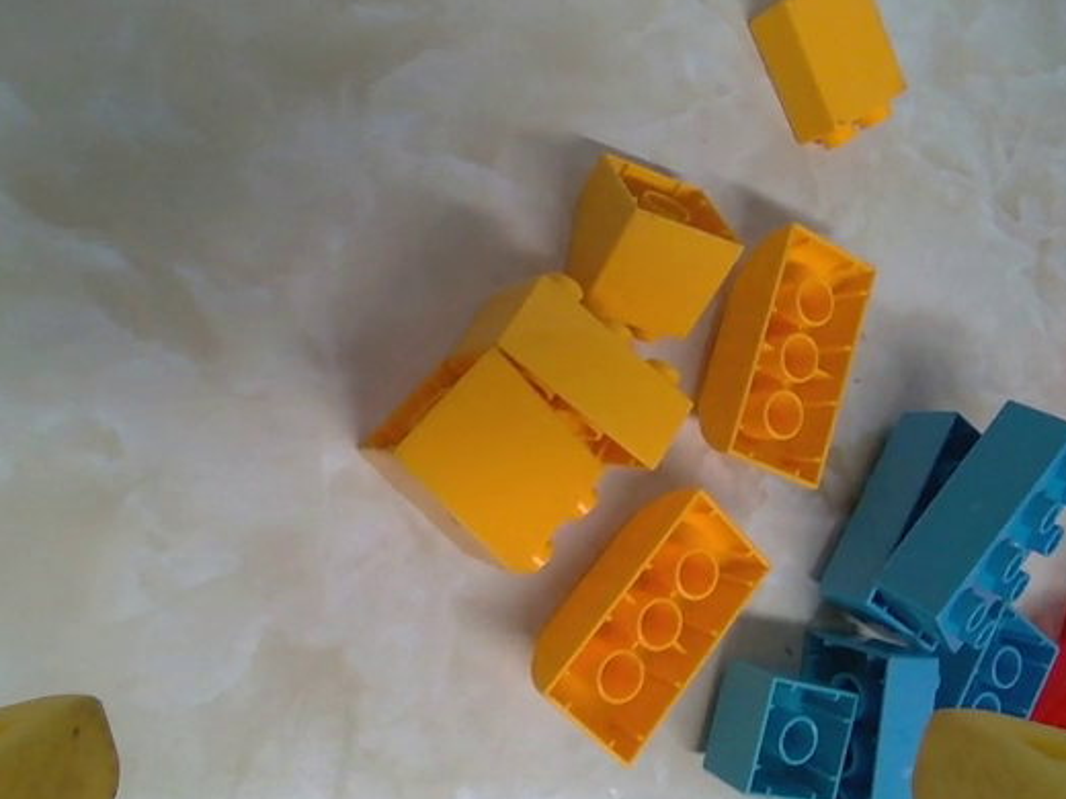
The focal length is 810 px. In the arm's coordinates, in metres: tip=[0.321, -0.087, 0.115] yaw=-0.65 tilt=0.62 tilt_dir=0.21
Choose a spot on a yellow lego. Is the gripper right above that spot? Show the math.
Yellow lego: at (630, 638)
Going straight down, the gripper lands at: (327, 597)
Error right in the picture ≈ 0.070 m
Error up in the picture ≈ -0.011 m
Picture right, in the arm's axes = (cos(yaw), sin(yaw)) = (cos(-0.65), sin(-0.65)) = (0.796, -0.605)
Picture up, in the arm's axes = (-sin(yaw), cos(yaw)) = (0.605, 0.796)
Move = error right · picture right + error up · picture up = 0.070 · (0.796, -0.605) + (-0.011) · (0.605, 0.796) = (0.049, -0.051) m
Goal = tip + move = (0.321, -0.087) + (0.049, -0.051) = (0.370, -0.138) m
Distance to move = √(0.049² + (-0.051)²) = 0.071 m
Lined up (within 0.02 m)? 0.071 ≥ 0.02, so no
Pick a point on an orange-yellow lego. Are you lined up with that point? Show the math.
Orange-yellow lego: at (825, 48)
Going straight down, the gripper lands at: (327, 597)
Error right in the picture ≈ 0.131 m
Error up in the picture ≈ 0.148 m
Picture right, in the arm's axes = (cos(yaw), sin(yaw)) = (cos(-0.65), sin(-0.65)) = (0.796, -0.605)
Picture up, in the arm's axes = (-sin(yaw), cos(yaw)) = (0.605, 0.796)
Move = error right · picture right + error up · picture up = 0.131 · (0.796, -0.605) + 0.148 · (0.605, 0.796) = (0.194, 0.039) m
Goal = tip + move = (0.321, -0.087) + (0.194, 0.039) = (0.515, -0.048) m
Distance to move = √(0.194² + 0.039²) = 0.198 m
Lined up (within 0.02 m)? 0.198 ≥ 0.02, so no
